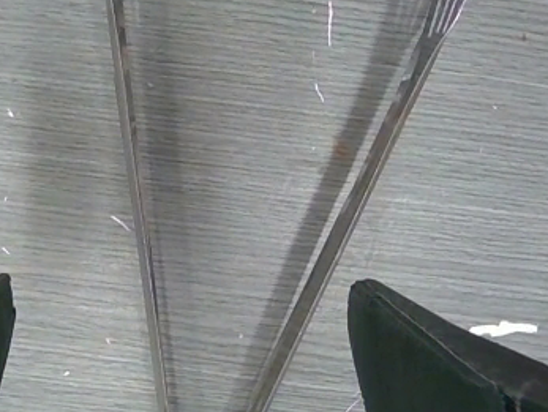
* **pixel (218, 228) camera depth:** 10 inches.
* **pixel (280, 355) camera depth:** 11 inches.
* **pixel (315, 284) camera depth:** 10 inches.
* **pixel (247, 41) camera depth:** 10 inches.
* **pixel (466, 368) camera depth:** 4 inches.
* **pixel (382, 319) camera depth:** 5 inches.
